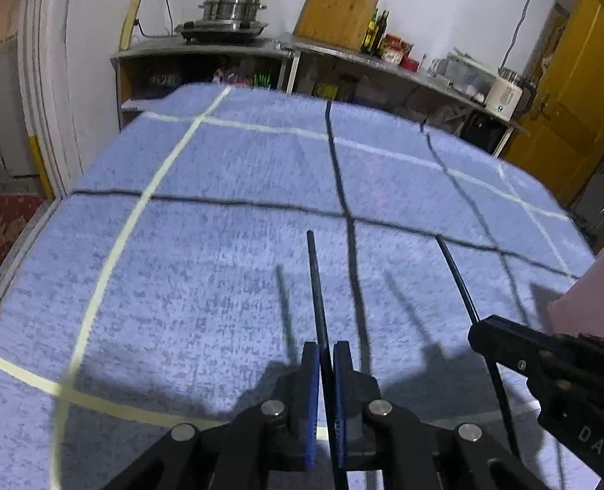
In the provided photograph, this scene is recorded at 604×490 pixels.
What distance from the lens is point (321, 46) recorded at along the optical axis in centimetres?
97.0

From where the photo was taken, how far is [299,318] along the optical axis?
0.161 m

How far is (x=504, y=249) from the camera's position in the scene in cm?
25.2

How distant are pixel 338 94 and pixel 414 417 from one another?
4.816 feet

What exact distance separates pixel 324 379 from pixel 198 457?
0.067 meters

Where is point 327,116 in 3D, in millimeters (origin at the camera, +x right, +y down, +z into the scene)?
(33, -181, 382)

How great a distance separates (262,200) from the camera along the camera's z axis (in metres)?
0.225

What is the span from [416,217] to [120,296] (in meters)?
0.245

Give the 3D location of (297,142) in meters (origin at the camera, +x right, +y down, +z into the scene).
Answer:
(-0.006, -0.113, 0.308)

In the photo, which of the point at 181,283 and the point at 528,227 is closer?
the point at 181,283

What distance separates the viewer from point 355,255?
0.204m

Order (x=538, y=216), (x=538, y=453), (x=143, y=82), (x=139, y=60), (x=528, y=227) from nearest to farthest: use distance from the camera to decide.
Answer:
(x=538, y=453) < (x=528, y=227) < (x=538, y=216) < (x=139, y=60) < (x=143, y=82)

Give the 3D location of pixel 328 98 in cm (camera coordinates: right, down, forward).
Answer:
(11.9, -72.2, 129.6)

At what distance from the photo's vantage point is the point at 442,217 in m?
0.265

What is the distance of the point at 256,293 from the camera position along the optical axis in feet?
0.549

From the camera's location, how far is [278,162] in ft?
0.885

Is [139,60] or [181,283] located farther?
[139,60]

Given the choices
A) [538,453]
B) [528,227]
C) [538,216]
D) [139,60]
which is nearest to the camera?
[538,453]

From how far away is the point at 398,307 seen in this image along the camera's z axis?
0.592ft

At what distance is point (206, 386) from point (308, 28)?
1493mm

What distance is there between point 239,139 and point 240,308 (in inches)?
7.90

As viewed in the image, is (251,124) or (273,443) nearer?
(273,443)

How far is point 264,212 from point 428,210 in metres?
0.160
